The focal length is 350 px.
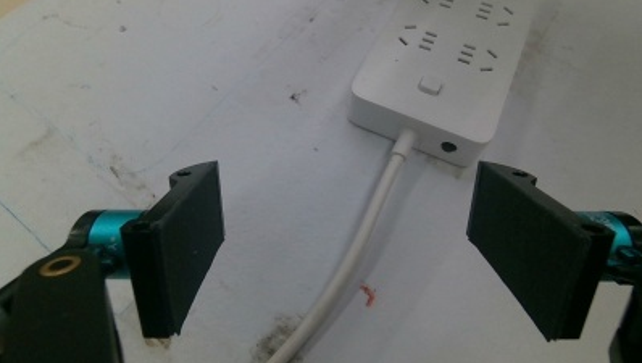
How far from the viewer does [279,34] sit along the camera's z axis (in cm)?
26.8

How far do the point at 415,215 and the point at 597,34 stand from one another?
0.680ft

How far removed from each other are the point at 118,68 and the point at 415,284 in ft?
0.84

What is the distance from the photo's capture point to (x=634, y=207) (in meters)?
0.21

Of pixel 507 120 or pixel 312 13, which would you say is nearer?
pixel 507 120

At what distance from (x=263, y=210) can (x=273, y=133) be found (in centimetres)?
5.4

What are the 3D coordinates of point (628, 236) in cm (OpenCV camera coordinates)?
(6.8, 1.2, 7.8)

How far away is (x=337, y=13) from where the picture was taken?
10.86 inches

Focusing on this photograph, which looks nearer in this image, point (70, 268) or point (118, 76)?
point (70, 268)

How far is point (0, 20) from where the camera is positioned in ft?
0.92

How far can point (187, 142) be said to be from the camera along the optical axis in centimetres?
23.0

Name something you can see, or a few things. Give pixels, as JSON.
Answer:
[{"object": "cord", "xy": [360, 244]}]

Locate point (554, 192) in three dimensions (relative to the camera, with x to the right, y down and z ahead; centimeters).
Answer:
(14.1, 0.7, 21.3)

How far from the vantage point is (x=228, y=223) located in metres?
0.21

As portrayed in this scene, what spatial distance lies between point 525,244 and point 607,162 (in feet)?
0.63

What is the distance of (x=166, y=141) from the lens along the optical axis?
23.1 cm

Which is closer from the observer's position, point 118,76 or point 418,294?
point 418,294

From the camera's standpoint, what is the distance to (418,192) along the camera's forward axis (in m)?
0.21
